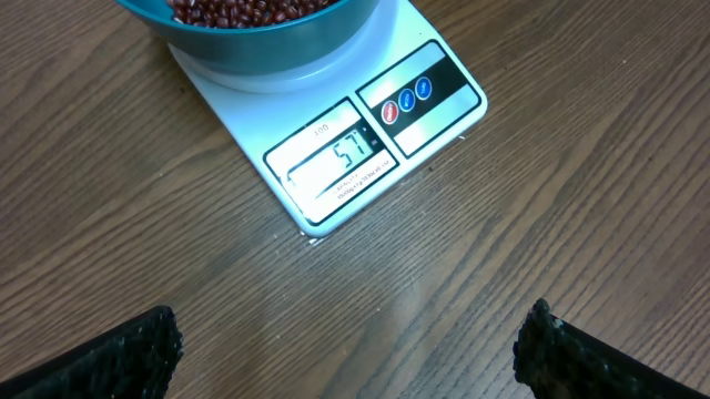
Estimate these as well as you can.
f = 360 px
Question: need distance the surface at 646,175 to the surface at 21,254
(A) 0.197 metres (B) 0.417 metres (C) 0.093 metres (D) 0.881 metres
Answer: B

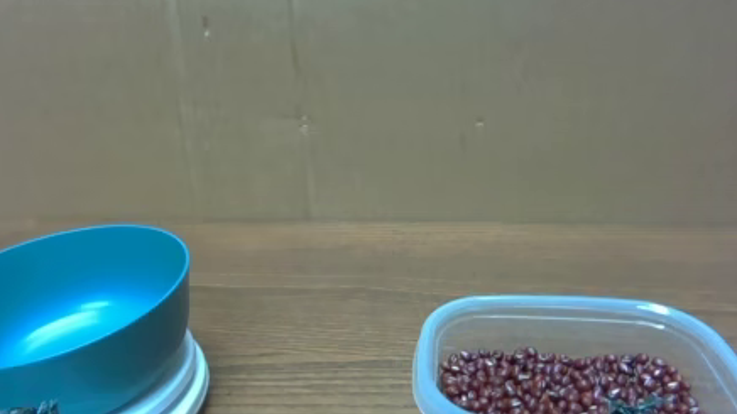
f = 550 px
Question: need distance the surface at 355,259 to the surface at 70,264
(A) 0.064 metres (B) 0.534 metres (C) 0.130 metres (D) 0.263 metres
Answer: D

